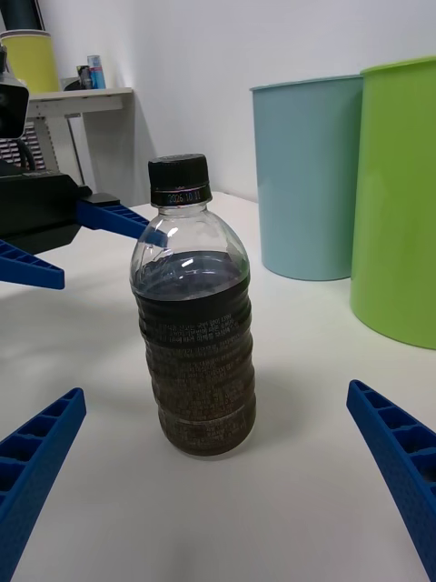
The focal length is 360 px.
depth order the blue bin near [303, 178] vs the bottle near [194, 314] - farther:
the blue bin
closer to camera (the point at [170, 496] vs the point at [189, 120]):
the point at [170, 496]
farther from viewpoint the point at [306, 46] vs the point at [232, 469]:
the point at [306, 46]
the point at [311, 203] range from camera:
39.8 cm
depth reading for the point at [249, 555]:
17.9 cm
the point at [384, 335] z distance from camera:
33.1 cm
